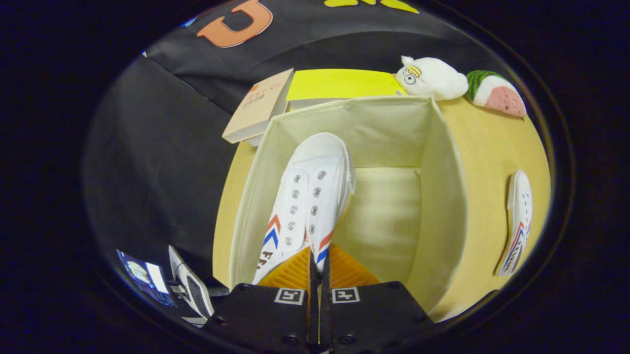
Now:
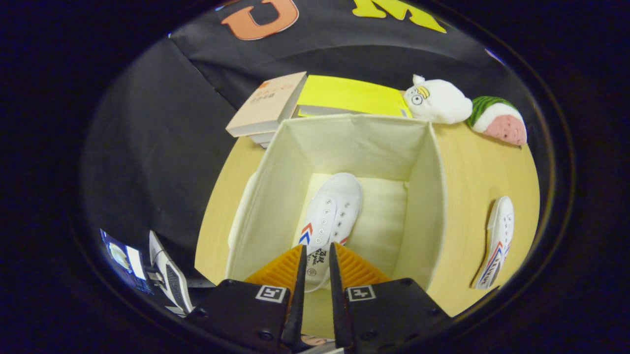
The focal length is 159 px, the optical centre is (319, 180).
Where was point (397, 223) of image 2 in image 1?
[413, 214]
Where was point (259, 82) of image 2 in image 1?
[249, 86]
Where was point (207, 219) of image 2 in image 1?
[219, 228]
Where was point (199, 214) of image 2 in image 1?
[213, 224]
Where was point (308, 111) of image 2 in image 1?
[300, 106]
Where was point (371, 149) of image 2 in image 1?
[370, 135]
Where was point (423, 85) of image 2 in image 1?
[412, 64]
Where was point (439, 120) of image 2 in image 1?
[437, 97]
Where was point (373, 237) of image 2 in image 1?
[388, 230]
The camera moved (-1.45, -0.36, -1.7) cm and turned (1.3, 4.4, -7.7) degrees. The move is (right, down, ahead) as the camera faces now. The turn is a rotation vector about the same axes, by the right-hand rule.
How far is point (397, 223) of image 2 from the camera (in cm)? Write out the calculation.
Match in image 1: (413, 214)
Lens distortion: too large to triangulate
Estimated depth ≈ 23.8 cm
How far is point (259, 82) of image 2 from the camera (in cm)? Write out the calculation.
Match in image 1: (249, 86)
Lens distortion: too large to triangulate
Estimated depth ≈ 54.1 cm
